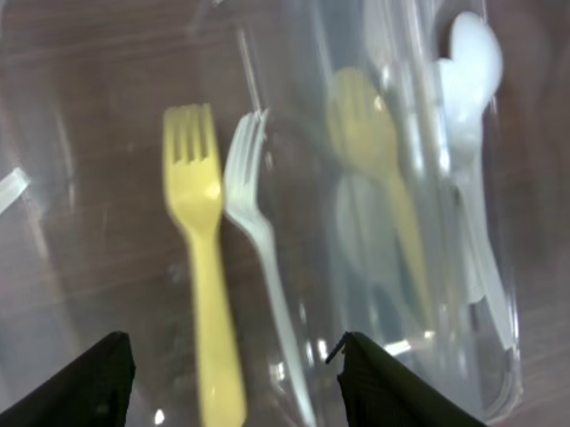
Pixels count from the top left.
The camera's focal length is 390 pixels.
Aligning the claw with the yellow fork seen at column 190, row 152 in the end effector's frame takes 0.02 m left and 0.02 m up.
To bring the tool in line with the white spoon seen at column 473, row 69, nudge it right.
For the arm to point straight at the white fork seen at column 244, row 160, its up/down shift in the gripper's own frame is 0.01 m up.
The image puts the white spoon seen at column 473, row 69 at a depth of 0.21 m.
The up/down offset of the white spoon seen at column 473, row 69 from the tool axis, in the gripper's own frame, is 0.05 m up.
